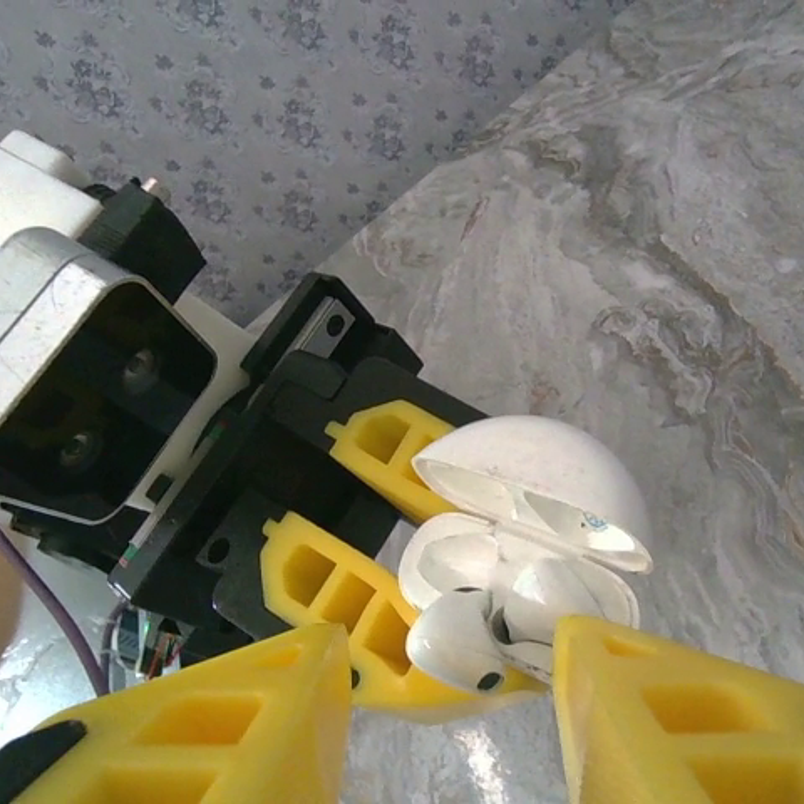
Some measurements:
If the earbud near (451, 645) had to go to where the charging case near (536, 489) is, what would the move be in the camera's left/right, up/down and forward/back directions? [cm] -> Right by 1.4cm; up by 2.5cm; back by 0.1cm.
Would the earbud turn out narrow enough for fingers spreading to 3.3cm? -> Yes.
